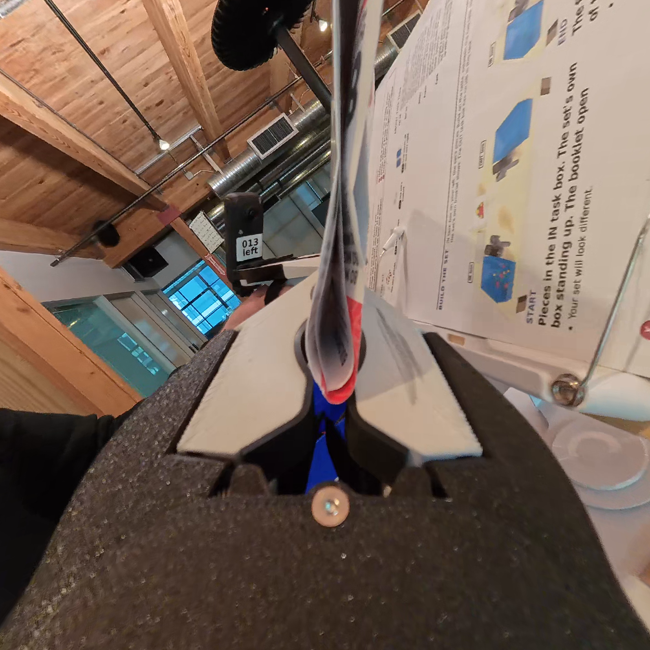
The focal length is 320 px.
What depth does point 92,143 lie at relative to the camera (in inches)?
124.04

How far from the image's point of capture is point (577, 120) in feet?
0.424

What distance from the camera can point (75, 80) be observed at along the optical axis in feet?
8.237

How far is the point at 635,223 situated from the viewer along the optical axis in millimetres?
109

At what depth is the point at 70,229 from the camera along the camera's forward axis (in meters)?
4.313

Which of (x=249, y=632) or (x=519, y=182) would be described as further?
(x=519, y=182)

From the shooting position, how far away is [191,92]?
3.161 metres

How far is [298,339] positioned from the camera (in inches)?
3.67

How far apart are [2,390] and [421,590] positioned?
0.923 metres

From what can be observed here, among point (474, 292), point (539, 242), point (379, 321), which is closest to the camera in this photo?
point (379, 321)

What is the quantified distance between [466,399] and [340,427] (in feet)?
1.035

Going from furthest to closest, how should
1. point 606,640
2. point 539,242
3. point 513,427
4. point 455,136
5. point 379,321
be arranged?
1. point 455,136
2. point 539,242
3. point 379,321
4. point 513,427
5. point 606,640

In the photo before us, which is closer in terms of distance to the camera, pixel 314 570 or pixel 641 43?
pixel 314 570

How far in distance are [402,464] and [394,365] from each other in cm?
2.5

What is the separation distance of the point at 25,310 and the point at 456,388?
984mm

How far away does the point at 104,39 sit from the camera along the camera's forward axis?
2.356 metres

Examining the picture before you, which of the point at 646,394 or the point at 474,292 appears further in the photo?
the point at 474,292

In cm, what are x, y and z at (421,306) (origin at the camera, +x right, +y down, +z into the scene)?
(7.9, -1.6, 25.4)

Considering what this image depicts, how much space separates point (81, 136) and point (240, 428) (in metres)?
4.078

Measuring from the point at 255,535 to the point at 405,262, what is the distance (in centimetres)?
26.3

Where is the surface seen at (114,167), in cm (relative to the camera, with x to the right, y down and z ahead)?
(-217.0, -163.6, 324.0)

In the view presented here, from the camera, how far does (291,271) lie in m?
0.308

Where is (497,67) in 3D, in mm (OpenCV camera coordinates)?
(103, -153, 175)
